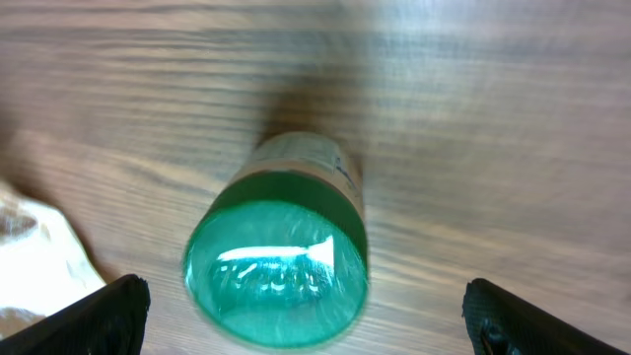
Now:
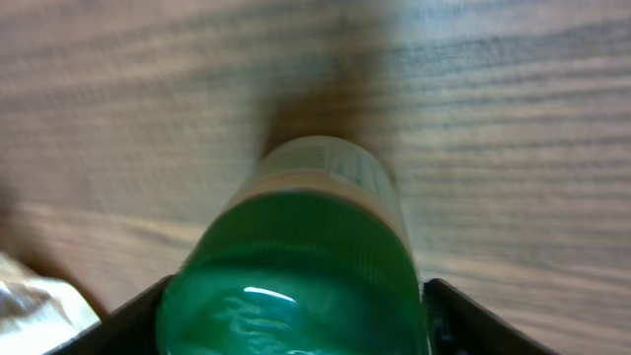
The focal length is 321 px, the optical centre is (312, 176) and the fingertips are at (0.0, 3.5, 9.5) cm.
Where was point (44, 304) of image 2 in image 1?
[32, 227]
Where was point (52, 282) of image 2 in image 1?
[44, 207]
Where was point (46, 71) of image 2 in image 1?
[67, 8]
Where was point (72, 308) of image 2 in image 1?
[58, 235]
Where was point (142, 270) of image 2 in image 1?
[129, 205]
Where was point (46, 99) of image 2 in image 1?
[63, 34]
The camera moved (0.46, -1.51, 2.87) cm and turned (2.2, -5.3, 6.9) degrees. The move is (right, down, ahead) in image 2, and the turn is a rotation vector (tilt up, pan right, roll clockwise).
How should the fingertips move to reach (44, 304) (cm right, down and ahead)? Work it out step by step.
Same point in image 1: (32, 227)
Lens distortion: small
Corrected for the turn = (32, 227) rotated by (-2.2, 5.3, -6.9) degrees = (87, 265)
Disparity in x = 87 - 44 = 43 px
Pixels from centre = 87 - 312 = -225 px
Depth = (focal length * move right - pixels from centre * move ahead) / disparity = (321 * 0.46 - (-225) * 2.87) / 43 = (147.66 - (-645.75)) / 43 = 793.41 / 43 = 18.5 cm
Right of the camera ≈ -15.6 cm
Down from the camera ≈ 7.5 cm
From the fingertips = (right, down, depth) - fingertips = (-15.6, 7.5, 18.5) - (0.0, 3.5, 9.5) = (-15.6, 4.0, 9.0) cm
Between the fingers? no
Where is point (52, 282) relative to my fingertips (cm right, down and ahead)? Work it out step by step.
Same point in image 1: (44, 207)
Lens distortion: small
Corrected for the turn = (44, 207) rotated by (-2.2, 5.3, -6.9) degrees = (95, 245)
Disparity in x = 95 - 52 = 43 px
Pixels from centre = 95 - 312 = -217 px
Depth = (focal length * move right - pixels from centre * move ahead) / disparity = (321 * 0.46 - (-217) * 2.87) / 43 = (147.66 - (-622.79)) / 43 = 770.45 / 43 = 17.9 cm
Right of the camera ≈ -14.7 cm
Down from the camera ≈ 6.0 cm
From the fingertips = (right, down, depth) - fingertips = (-14.7, 6.0, 17.9) - (0.0, 3.5, 9.5) = (-14.7, 2.5, 8.4) cm
Between the fingers? no
